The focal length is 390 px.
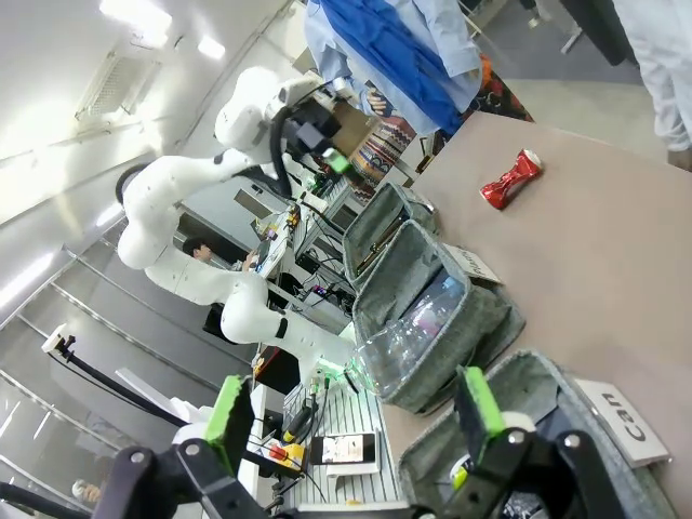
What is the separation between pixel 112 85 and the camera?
7.452ft

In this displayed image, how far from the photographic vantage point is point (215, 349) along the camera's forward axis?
4529 mm

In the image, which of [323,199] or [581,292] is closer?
[581,292]

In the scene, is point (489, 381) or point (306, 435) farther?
point (306, 435)

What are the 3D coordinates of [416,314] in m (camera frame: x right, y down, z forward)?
(0.129, 0.086, 0.710)

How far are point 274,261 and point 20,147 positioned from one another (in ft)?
5.888

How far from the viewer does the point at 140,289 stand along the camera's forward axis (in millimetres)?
4119

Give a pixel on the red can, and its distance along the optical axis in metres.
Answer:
(509, 182), 0.656 metres

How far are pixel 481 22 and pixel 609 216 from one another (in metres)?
4.596

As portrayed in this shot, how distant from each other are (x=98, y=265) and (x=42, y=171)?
6.520 ft

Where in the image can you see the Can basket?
[549,387]

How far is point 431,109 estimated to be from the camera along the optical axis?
1.122 metres

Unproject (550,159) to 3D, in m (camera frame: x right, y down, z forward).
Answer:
(0.374, -0.197, 0.632)

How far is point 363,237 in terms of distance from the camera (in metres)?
1.123

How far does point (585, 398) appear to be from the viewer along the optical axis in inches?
11.27

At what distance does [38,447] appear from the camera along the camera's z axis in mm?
2220

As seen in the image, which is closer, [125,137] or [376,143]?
[376,143]

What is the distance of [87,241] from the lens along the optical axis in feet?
12.448

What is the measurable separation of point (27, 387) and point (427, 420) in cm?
350.1
